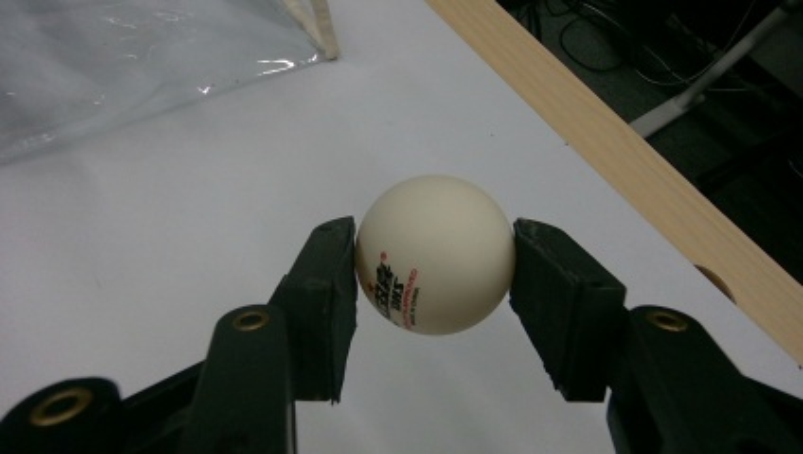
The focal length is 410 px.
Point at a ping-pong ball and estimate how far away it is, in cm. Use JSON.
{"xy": [436, 254], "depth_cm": 8.2}
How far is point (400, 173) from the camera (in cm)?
26.3
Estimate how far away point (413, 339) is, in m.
0.21
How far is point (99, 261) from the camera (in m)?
0.20
